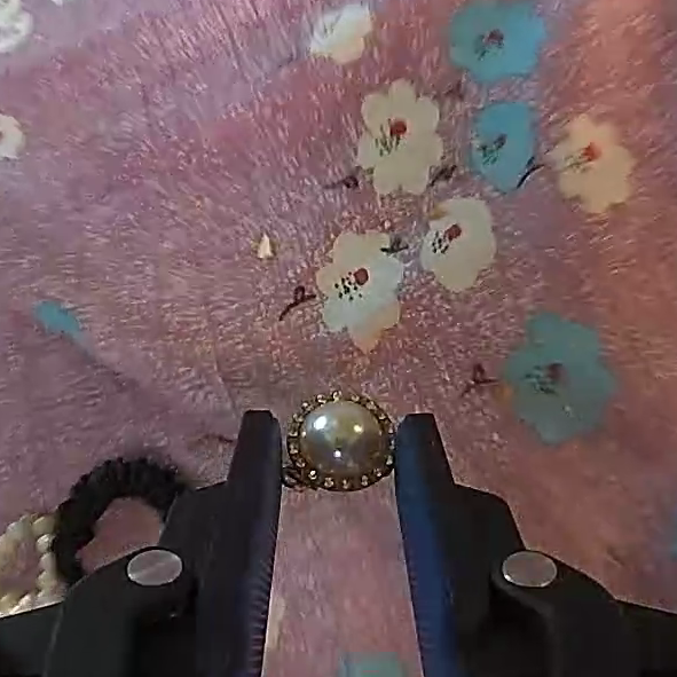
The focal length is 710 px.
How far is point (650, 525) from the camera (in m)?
0.127
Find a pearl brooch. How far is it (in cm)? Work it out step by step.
Pixel: (337, 443)
Opposite edges: (338, 394), (338, 491)
Apparent size = 491 − 394 = 97 px
Actual size ≈ 2.0 cm
Distance = focal length × actual size / apparent size = 710 × 2.0 / 97 = 14.6 cm
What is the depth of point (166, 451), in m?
0.175
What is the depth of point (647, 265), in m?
0.139
